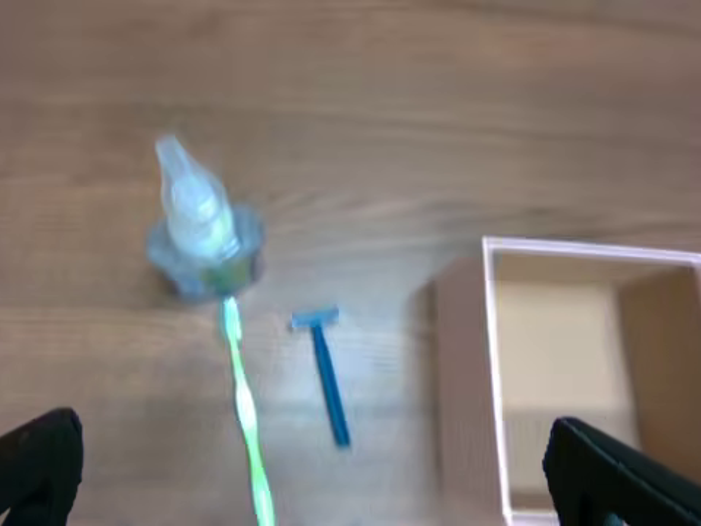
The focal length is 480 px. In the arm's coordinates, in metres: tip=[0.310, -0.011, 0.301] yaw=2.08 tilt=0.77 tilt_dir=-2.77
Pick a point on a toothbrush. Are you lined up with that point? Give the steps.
Toothbrush: at (230, 304)
Where the gripper would land if it went straight down: (264, 419)
Offset right in the image ≈ -0.034 m
Offset up in the image ≈ 0.095 m
Image right, in the arm's axes = (cos(yaw), sin(yaw)) = (cos(2.08), sin(2.08)) = (-0.487, 0.873)
Image up, in the arm's axes = (-sin(yaw), cos(yaw)) = (-0.873, -0.487)
Move = offset right * image right + offset up * image up = -0.034 * (-0.487, 0.873) + 0.095 * (-0.873, -0.487) = (-0.066, -0.076) m
Target = tip + move = (0.310, -0.011) + (-0.066, -0.076) = (0.244, -0.087) m
Length of the move = sqrt((-0.066)^2 + (-0.076)^2) = 0.101 m
Lined up (within 0.02 m)? 0.101 >= 0.02, so no
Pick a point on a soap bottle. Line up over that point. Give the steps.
Soap bottle: at (206, 238)
Where the gripper would land if it went straight down: (264, 419)
Offset right in the image ≈ -0.046 m
Offset up in the image ≈ 0.111 m
Image right, in the arm's axes = (cos(yaw), sin(yaw)) = (cos(2.08), sin(2.08)) = (-0.487, 0.873)
Image up, in the arm's axes = (-sin(yaw), cos(yaw)) = (-0.873, -0.487)
Move = offset right * image right + offset up * image up = -0.046 * (-0.487, 0.873) + 0.111 * (-0.873, -0.487) = (-0.075, -0.094) m
Target = tip + move = (0.310, -0.011) + (-0.075, -0.094) = (0.235, -0.105) m
Length of the move = sqrt((-0.075)^2 + (-0.094)^2) = 0.120 m
Already lined up (within 0.02 m)? 0.120 >= 0.02, so no
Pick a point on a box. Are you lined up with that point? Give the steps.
Box: at (583, 328)
Where the gripper would land if it went straight down: (264, 419)
Offset right in the image ≈ 0.295 m
Offset up in the image ≈ 0.084 m
Image right, in the arm's axes = (cos(yaw), sin(yaw)) = (cos(2.08), sin(2.08)) = (-0.487, 0.873)
Image up, in the arm's axes = (-sin(yaw), cos(yaw)) = (-0.873, -0.487)
Move = offset right * image right + offset up * image up = 0.295 * (-0.487, 0.873) + 0.084 * (-0.873, -0.487) = (-0.217, 0.217) m
Target = tip + move = (0.310, -0.011) + (-0.217, 0.217) = (0.093, 0.206) m
Length of the move = sqrt((-0.217)^2 + 0.217^2) = 0.307 m
Lined up (within 0.02 m)? 0.307 >= 0.02, so no
